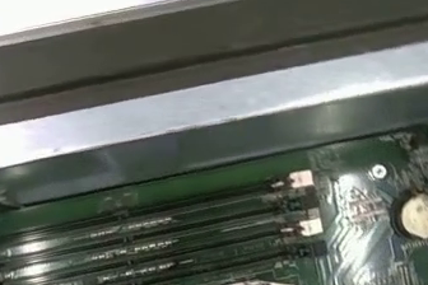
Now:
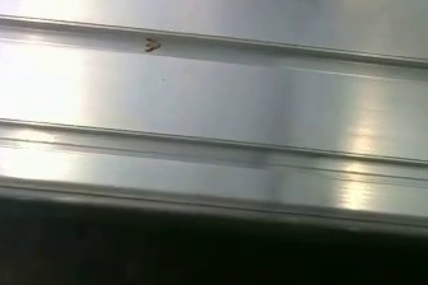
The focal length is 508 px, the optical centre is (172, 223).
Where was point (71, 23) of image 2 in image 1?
[33, 27]
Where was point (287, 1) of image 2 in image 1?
out of view
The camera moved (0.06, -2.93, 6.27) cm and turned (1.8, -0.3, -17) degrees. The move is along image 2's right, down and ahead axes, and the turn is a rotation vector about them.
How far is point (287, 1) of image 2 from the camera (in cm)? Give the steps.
Match in image 1: out of view, so can't triangulate
Depth by eye ≈ 19.5 cm
